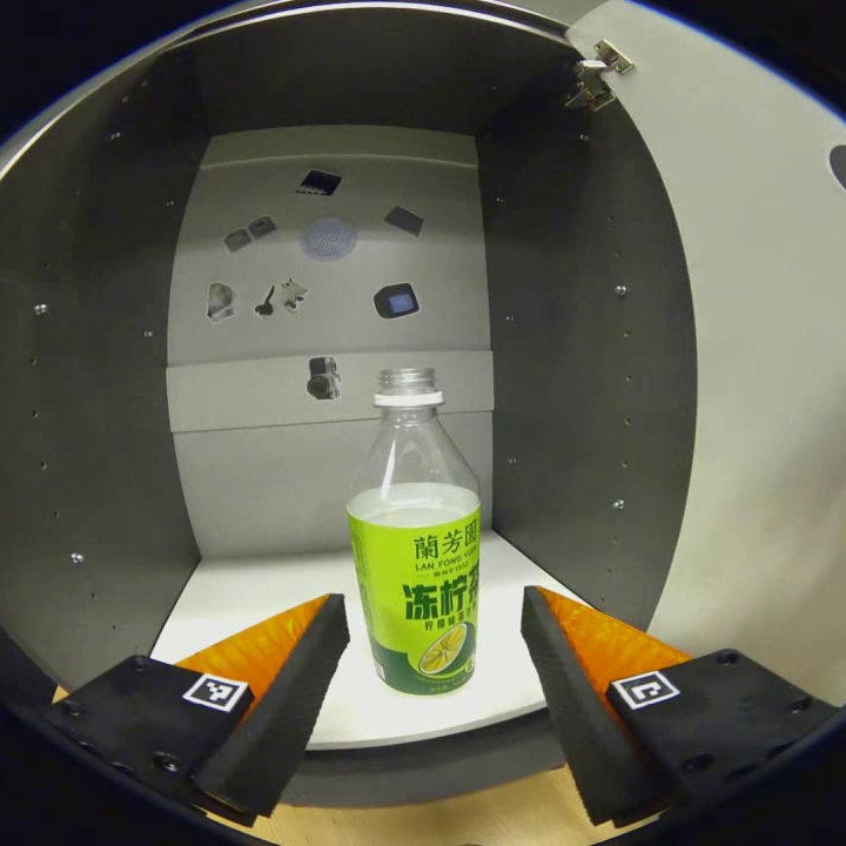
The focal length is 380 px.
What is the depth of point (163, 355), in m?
0.297
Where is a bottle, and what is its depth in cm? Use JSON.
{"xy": [413, 507], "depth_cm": 14.5}
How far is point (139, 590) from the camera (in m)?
0.196
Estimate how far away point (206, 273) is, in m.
0.310
